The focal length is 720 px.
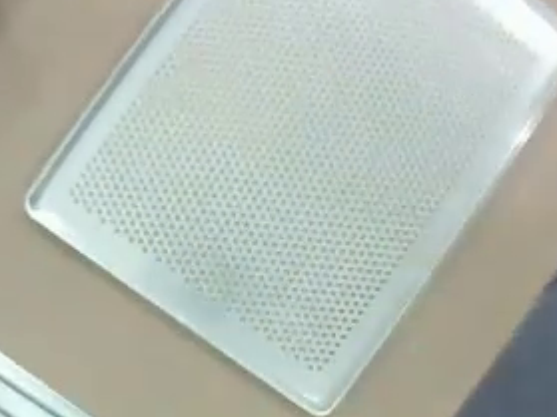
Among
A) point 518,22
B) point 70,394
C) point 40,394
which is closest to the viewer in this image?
point 70,394

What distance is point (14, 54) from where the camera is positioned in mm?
575

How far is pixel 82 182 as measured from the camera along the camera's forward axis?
0.575 meters

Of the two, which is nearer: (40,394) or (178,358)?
(178,358)

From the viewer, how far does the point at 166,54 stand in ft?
1.920

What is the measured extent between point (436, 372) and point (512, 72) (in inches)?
10.65

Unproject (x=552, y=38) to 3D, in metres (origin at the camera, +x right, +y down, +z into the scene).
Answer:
(0.249, -0.159, 0.620)

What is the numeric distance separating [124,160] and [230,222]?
0.100 metres

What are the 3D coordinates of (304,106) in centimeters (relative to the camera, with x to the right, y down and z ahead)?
(2.2, -8.4, 59.5)

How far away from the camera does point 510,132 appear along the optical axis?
2.006ft

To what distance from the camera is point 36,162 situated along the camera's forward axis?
57.3 cm

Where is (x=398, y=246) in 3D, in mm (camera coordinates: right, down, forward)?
(100, 30, 598)

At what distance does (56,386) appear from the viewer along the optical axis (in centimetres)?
56.6

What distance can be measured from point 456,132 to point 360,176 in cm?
9.4

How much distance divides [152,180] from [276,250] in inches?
4.54

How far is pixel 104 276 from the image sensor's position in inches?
22.65

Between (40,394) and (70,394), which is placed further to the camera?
(40,394)

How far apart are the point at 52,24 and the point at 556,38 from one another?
441 mm

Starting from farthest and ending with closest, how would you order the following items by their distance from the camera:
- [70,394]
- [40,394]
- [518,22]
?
1. [40,394]
2. [518,22]
3. [70,394]

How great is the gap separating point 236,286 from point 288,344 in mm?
64

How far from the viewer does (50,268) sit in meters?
0.571

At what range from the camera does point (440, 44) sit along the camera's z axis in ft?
1.999
